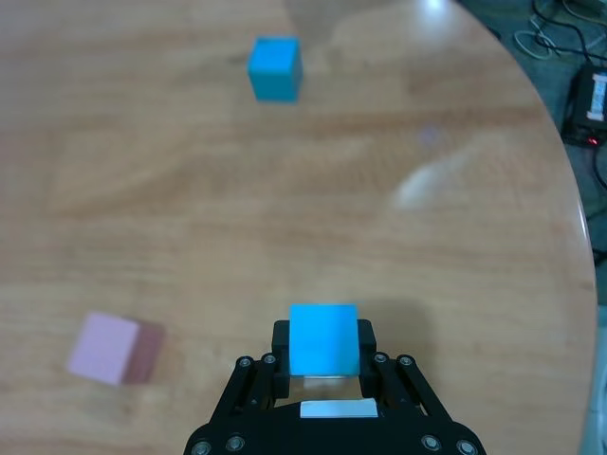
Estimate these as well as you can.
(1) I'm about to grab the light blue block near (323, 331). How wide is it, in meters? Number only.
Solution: 0.029
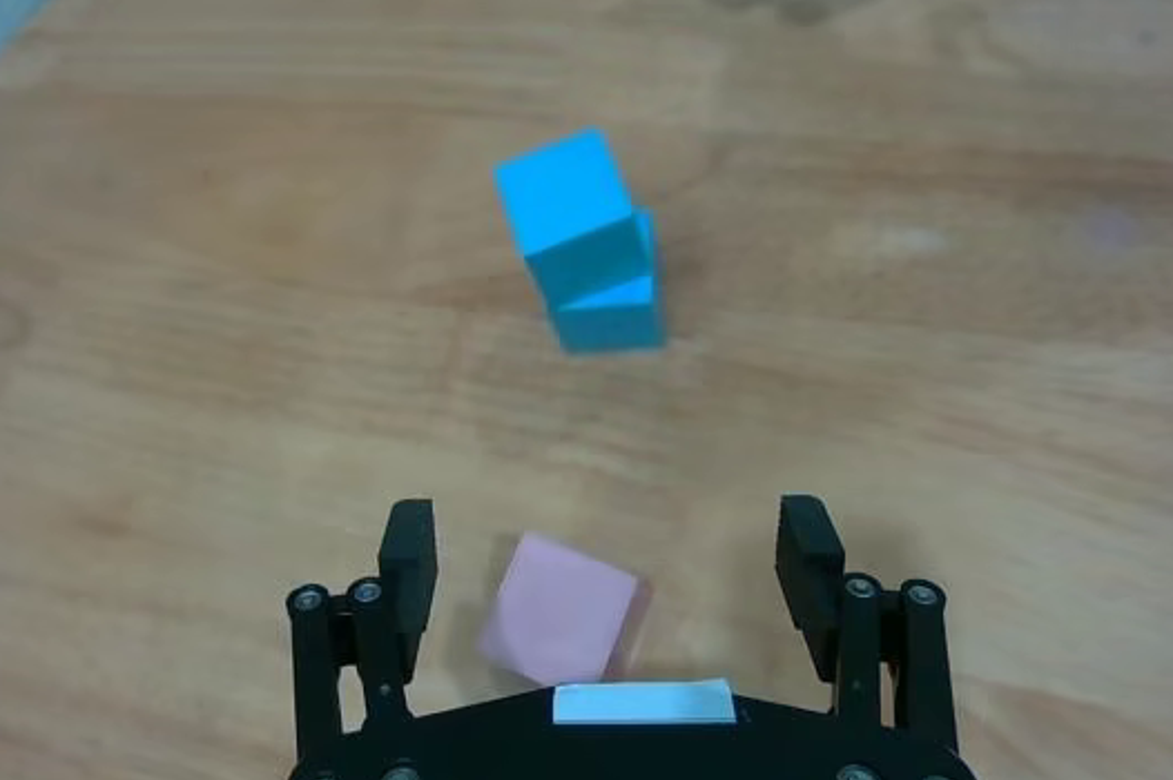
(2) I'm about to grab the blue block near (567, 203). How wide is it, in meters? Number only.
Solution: 0.030
